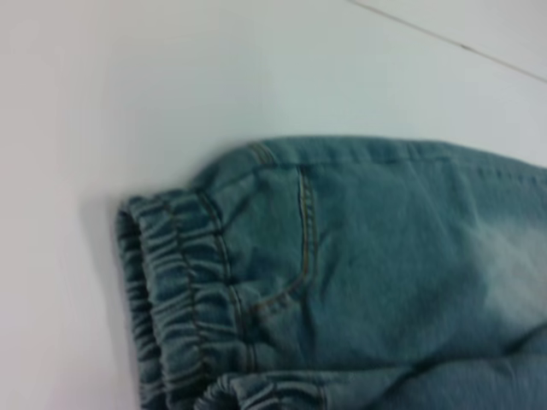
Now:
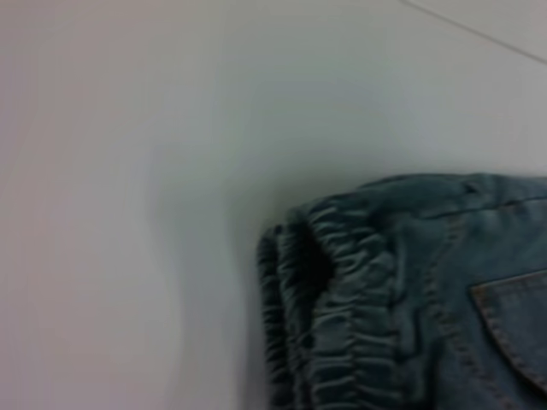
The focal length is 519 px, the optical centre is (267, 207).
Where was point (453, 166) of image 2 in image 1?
[323, 124]
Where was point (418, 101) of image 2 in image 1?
[285, 61]
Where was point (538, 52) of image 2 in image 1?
[401, 13]
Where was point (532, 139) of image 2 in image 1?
[398, 95]
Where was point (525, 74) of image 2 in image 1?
[389, 35]
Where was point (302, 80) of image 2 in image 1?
[162, 42]
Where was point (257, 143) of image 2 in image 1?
[115, 107]
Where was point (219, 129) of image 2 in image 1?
[69, 93]
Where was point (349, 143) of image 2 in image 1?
[216, 104]
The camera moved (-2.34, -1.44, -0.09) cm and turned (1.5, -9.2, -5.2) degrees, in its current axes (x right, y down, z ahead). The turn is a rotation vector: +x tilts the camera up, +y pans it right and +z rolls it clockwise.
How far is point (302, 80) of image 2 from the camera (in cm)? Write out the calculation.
Match in image 1: (162, 42)
Lens distortion: small
Without the rotation = (162, 42) rotated by (-1.5, 9.2, 5.2) degrees = (261, 55)
Disparity in x = 261 − 302 = -41 px
Pixels from centre = 261 − 267 = -6 px
Depth = (focal length × move right − pixels from centre × move ahead) ÷ disparity = (519 × (-2.34) − (-6) × (-0.09)) ÷ (-41) = (-1214.46 − 0.54) ÷ (-41) = -1215 ÷ (-41) = 29.6 cm
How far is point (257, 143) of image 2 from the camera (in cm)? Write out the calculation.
Match in image 1: (115, 107)
Lens distortion: small
Without the rotation = (115, 107) rotated by (-1.5, 9.2, 5.2) degrees = (211, 115)
Disparity in x = 211 − 257 = -46 px
Pixels from centre = 211 − 267 = -56 px
Depth = (focal length × move right − pixels from centre × move ahead) ÷ disparity = (519 × (-2.34) − (-56) × (-0.09)) ÷ (-46) = (-1214.46 − 5.04) ÷ (-46) = -1219.5 ÷ (-46) = 26.5 cm
